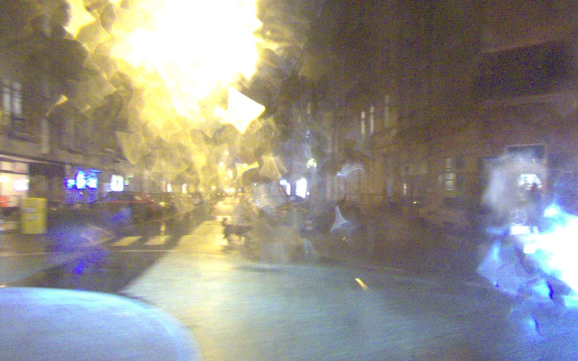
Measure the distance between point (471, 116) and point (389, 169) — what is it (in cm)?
864

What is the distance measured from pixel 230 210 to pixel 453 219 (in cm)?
875

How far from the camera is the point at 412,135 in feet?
65.5

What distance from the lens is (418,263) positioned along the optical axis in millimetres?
8708

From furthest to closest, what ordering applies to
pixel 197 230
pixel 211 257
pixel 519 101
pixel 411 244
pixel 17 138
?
1. pixel 17 138
2. pixel 197 230
3. pixel 519 101
4. pixel 411 244
5. pixel 211 257

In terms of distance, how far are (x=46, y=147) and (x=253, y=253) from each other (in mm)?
21321

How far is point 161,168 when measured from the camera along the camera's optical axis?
198ft

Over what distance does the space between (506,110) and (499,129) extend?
0.64 m

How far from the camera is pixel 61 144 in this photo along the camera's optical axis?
26484 millimetres

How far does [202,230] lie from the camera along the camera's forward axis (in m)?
15.7

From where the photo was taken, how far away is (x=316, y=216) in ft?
55.7

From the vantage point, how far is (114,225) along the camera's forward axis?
17.4 meters

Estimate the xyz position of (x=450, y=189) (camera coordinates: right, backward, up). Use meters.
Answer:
(7.13, -17.20, -0.37)

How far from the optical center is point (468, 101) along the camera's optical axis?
14.0 m

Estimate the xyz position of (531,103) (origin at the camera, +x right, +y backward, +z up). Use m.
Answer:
(8.29, -13.31, 2.53)

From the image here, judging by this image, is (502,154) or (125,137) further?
(125,137)

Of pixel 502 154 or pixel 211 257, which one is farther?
pixel 502 154

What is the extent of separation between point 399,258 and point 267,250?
334 cm

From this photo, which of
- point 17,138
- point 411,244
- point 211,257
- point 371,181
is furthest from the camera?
point 371,181

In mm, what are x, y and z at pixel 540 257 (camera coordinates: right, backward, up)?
(4213, -6452, -1245)

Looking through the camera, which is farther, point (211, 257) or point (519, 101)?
point (519, 101)

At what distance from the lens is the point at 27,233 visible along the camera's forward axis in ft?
46.7

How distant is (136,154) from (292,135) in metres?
23.9
